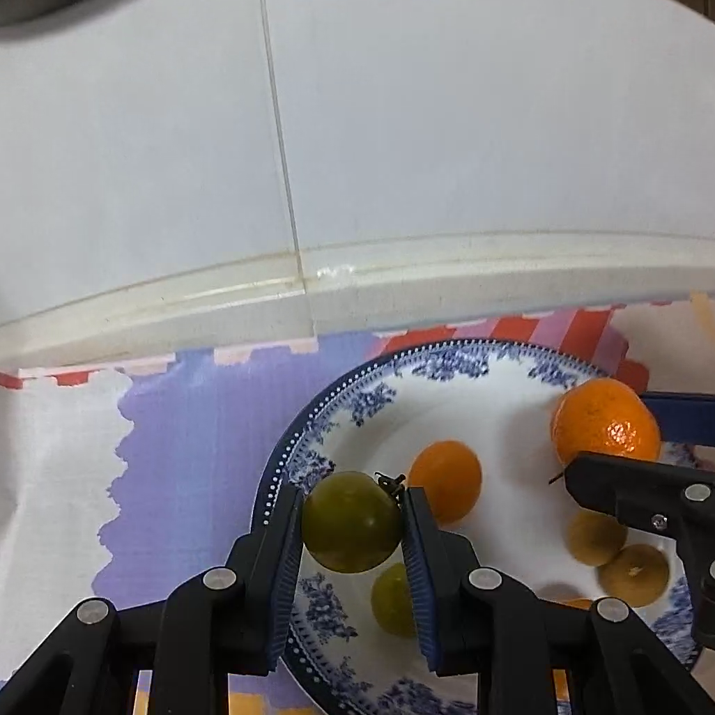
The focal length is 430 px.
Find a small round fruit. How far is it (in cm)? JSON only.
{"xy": [350, 522], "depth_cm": 10.3}
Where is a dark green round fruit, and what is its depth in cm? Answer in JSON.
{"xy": [392, 610], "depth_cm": 13.1}
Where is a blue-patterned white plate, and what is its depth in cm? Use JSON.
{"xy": [486, 393], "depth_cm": 22.2}
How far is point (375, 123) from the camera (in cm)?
18.8
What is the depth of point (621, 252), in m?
0.253
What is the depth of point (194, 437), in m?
0.218
